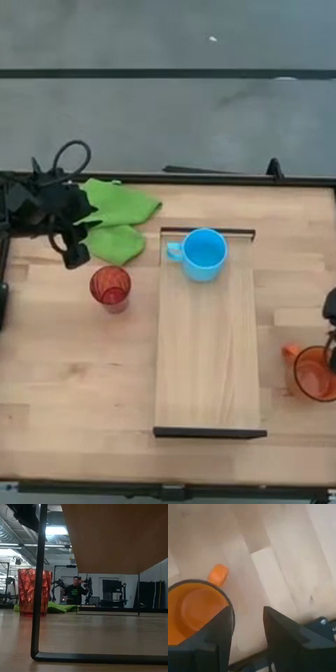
Can you tell how far the orange mug at column 188, row 616 is from the camera? Roughly is fine.
28 cm
Tell me how far into the scene the handle at column 219, row 574 sits, measured from the camera. Roughly is fine.
22 cm
Distance of point column 329, row 512 from the lens? Roughly is fine.
31 cm
Estimate the camera's range to point column 256, row 639. Roughly is fine.
31 cm
